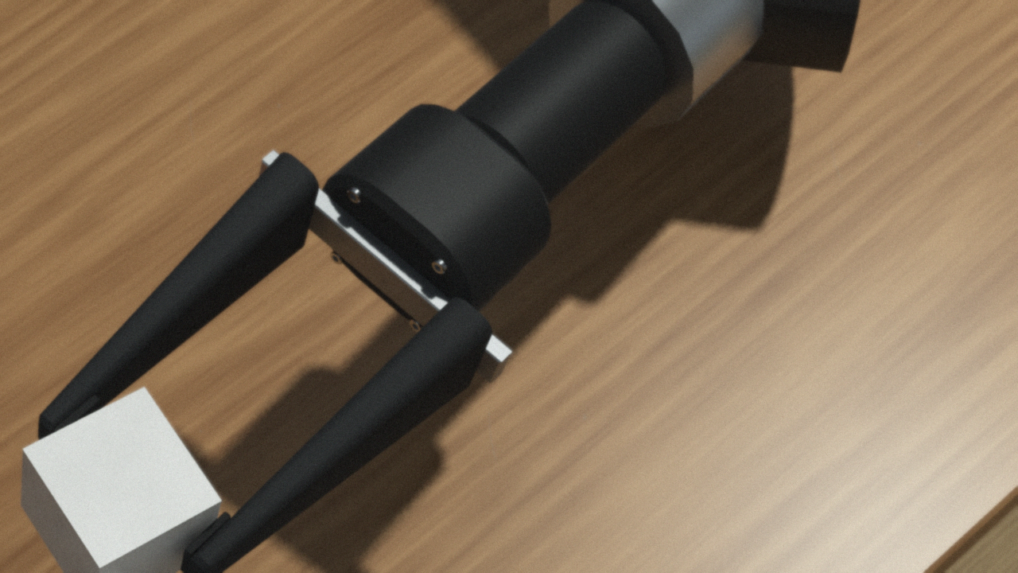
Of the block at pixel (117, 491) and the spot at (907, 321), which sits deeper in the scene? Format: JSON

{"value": "spot at (907, 321)"}

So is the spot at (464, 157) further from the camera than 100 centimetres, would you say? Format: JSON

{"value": false}

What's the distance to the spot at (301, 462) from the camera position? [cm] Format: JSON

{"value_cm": 55.3}

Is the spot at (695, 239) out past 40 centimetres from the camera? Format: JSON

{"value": true}

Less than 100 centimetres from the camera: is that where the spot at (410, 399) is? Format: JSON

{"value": true}

